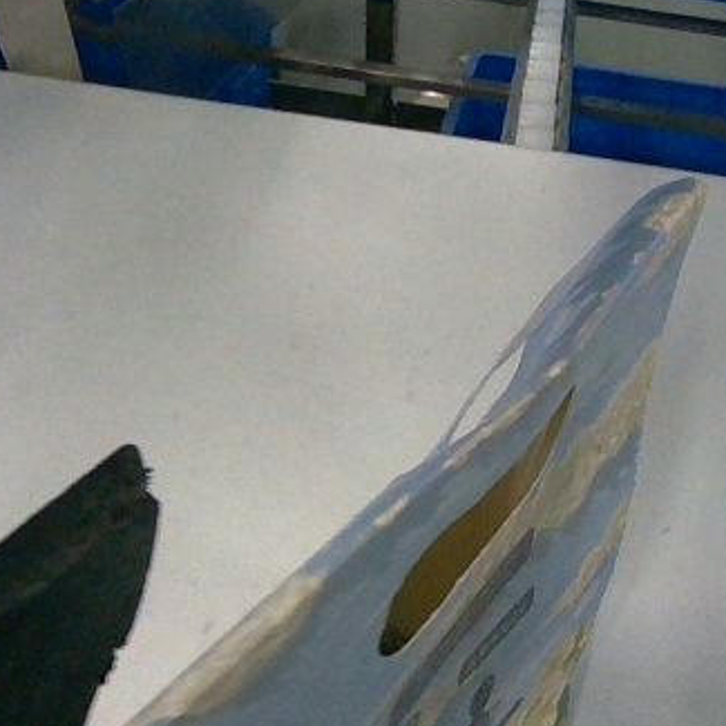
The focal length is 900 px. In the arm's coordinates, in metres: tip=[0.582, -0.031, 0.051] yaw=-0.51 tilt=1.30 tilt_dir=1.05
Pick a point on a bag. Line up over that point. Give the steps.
Bag: at (514, 615)
Spot straight below the gripper: (478, 594)
Offset right in the image ≈ 0.008 m
Offset up in the image ≈ 0.008 m (measured in the arm's xy plane; from this camera angle, the point appears below the landing spot)
Image right, in the arm's axes = (cos(yaw), sin(yaw)) = (cos(-0.51), sin(-0.51)) = (0.873, -0.488)
Image up, in the arm's axes = (-sin(yaw), cos(yaw)) = (0.488, 0.873)
Move = offset right * image right + offset up * image up = 0.008 * (0.873, -0.488) + 0.008 * (0.488, 0.873) = (0.011, 0.003) m
New position = tip + move = (0.582, -0.031) + (0.011, 0.003) = (0.593, -0.028) m
Distance to move = sqrt(0.011^2 + 0.003^2) = 0.011 m
Already lined up (within 0.02 m)? 0.011 < 0.02, so yes
